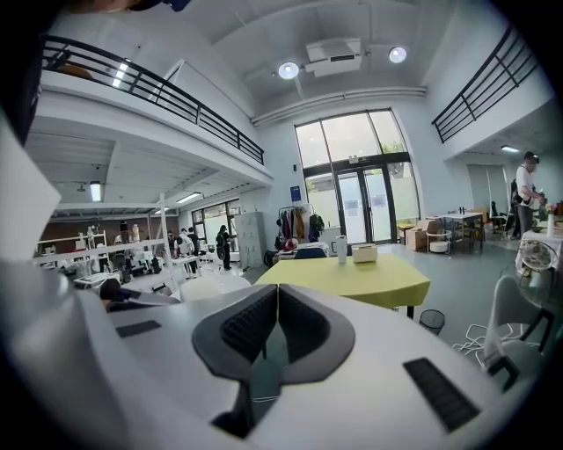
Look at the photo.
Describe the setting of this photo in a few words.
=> A high-ceilinged indoor workspace
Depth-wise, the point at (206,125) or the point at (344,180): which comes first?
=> point at (206,125)
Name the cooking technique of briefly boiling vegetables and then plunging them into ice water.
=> Blanching
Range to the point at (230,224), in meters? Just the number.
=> 5.38
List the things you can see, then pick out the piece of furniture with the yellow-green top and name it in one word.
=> Table
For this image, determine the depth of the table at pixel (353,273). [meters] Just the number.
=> 0.88
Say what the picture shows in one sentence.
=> A wide-angle view from behind a dark gripper shows a bright, tall room with tables, a rack of clothes, glass doors, upper-level railings and a few people.
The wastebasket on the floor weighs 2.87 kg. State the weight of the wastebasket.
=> The wastebasket weighs 2.87 kg.
